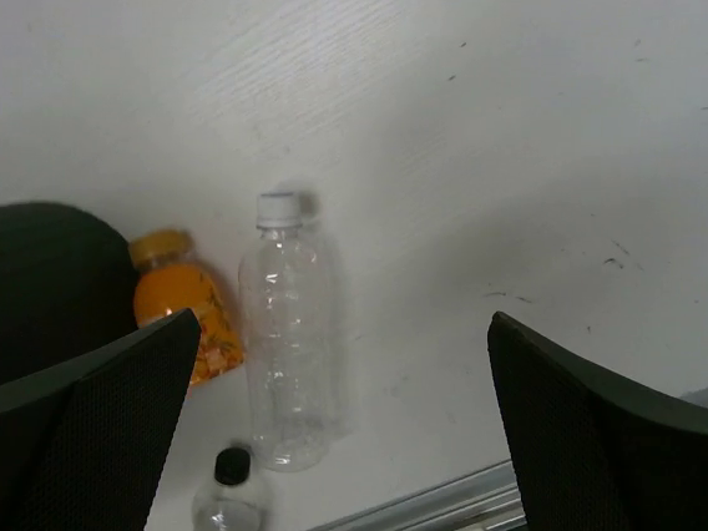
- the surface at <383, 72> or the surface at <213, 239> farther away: The surface at <213, 239>.
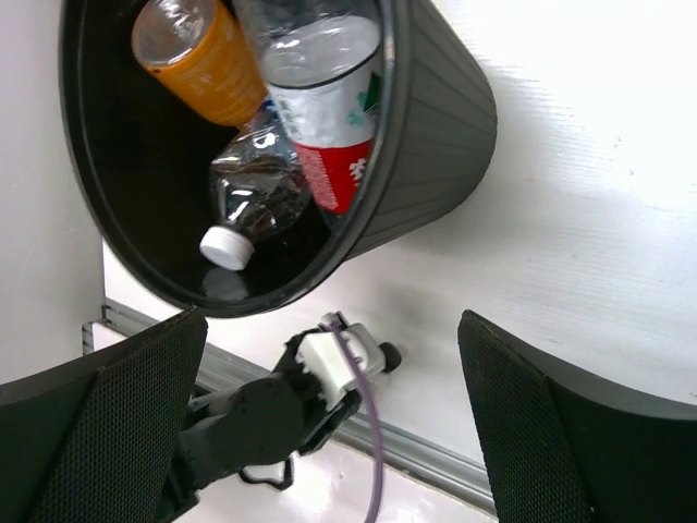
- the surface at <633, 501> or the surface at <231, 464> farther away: The surface at <231, 464>.
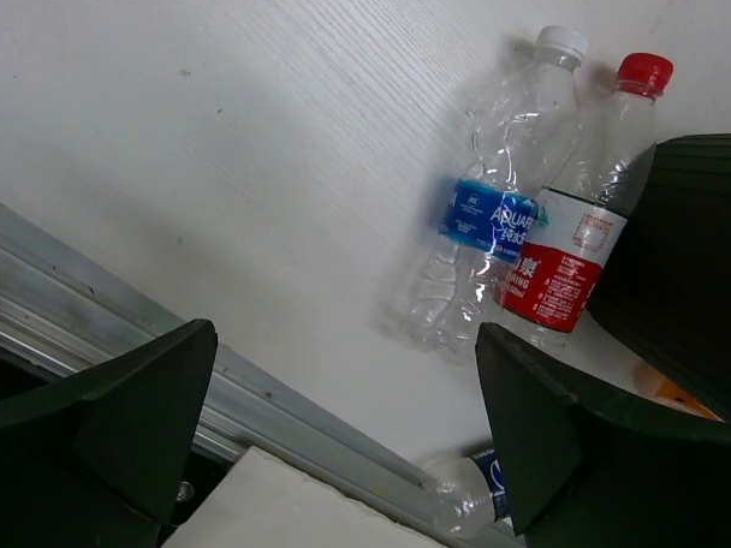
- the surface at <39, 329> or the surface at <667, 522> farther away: The surface at <39, 329>.
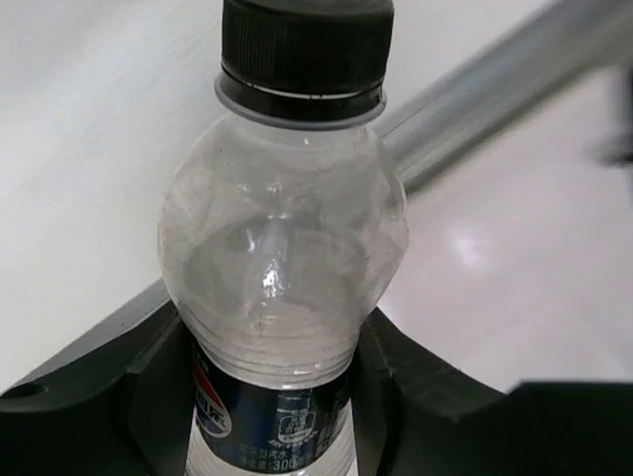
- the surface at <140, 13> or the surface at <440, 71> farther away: The surface at <440, 71>.
